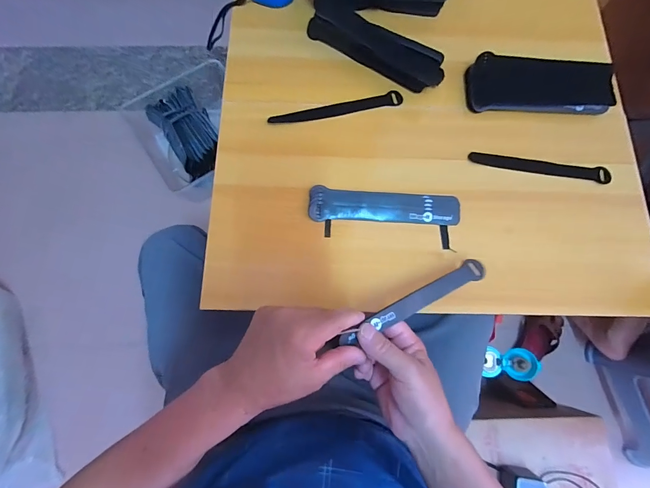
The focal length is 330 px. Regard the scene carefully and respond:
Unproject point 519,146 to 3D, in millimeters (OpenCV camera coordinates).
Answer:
(289, -145, 495)

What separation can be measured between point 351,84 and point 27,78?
3.961ft

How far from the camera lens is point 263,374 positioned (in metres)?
0.285

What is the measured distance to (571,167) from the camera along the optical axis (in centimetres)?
48.3

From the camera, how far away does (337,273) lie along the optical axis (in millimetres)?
443

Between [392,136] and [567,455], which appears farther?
[567,455]

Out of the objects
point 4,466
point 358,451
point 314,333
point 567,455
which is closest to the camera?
point 314,333

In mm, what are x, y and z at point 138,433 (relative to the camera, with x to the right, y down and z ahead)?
(-171, 173, 304)

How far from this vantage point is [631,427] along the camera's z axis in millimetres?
818

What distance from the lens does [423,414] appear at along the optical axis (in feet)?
1.002

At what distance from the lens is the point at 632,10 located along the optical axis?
68.4 centimetres

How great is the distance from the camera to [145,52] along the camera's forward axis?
1.080m

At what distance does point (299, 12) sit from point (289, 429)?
0.598 metres

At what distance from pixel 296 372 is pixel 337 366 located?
4.9cm

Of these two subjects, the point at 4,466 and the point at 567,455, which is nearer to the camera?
the point at 567,455

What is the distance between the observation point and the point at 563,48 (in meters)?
0.534

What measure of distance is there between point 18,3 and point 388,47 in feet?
5.859

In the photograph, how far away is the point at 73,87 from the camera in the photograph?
1043mm

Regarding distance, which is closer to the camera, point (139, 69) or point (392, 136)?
point (392, 136)

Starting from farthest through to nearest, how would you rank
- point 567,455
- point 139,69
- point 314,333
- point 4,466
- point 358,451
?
point 139,69
point 4,466
point 567,455
point 358,451
point 314,333

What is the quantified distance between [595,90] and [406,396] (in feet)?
1.685

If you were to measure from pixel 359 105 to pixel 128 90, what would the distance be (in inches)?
36.55

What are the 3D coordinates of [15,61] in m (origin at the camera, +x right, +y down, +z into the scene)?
(-0.985, -0.582, 1.058)
